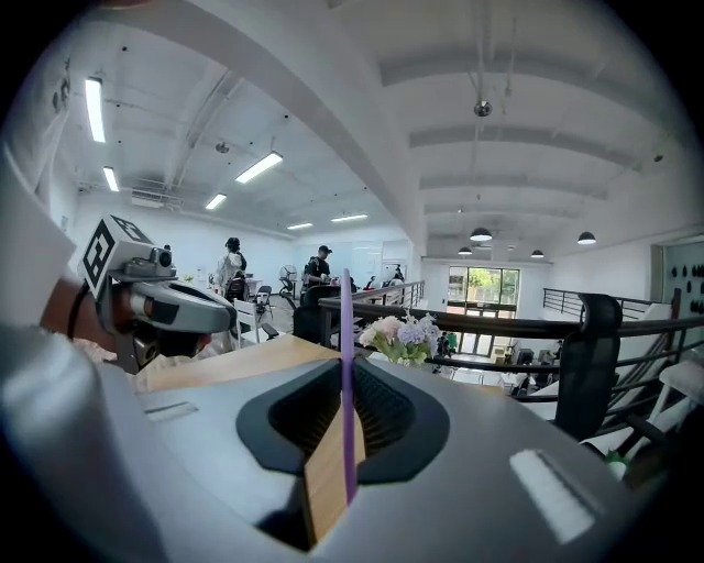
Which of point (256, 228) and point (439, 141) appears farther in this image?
point (256, 228)

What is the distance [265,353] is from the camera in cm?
77.6

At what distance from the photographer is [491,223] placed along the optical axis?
4936 millimetres

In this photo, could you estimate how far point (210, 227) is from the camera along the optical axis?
4.499m

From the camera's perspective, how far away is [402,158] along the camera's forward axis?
2.401 m

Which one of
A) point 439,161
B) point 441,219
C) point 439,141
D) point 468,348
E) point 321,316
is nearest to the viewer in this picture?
point 321,316

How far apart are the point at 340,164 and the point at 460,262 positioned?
567.9 centimetres

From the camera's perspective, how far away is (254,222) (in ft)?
19.383

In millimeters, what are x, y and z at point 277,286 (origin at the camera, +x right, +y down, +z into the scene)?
(-3081, 284, 6595)

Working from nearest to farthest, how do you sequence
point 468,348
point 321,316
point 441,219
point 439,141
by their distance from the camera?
point 321,316 < point 439,141 < point 441,219 < point 468,348

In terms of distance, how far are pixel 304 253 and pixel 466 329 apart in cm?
641.0

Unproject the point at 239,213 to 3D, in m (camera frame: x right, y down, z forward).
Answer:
(-4.204, -2.469, 5.295)

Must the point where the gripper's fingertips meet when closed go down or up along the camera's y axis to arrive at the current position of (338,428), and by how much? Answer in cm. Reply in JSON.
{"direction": "down", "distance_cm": 37.7}

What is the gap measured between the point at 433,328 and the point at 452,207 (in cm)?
571.6

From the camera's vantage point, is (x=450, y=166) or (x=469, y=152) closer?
(x=469, y=152)

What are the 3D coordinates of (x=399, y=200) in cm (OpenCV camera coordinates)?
(70.4, -115.4, 224.0)

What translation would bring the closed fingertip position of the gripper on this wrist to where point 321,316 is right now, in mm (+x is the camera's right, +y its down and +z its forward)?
(-193, 192, 984)

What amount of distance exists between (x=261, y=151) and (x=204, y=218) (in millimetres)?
3327

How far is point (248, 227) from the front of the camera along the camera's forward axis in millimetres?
5496

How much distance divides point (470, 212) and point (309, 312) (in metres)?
5.831

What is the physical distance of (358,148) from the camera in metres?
1.126

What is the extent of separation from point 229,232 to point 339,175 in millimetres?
4352

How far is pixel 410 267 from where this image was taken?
5.261 meters

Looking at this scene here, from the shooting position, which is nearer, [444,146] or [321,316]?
[321,316]

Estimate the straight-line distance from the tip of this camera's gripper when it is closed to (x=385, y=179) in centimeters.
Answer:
196.9

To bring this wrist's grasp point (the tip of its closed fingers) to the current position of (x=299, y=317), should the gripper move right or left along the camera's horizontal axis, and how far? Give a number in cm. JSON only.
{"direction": "left", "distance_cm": 36.9}

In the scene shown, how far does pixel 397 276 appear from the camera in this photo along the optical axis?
557.0 cm
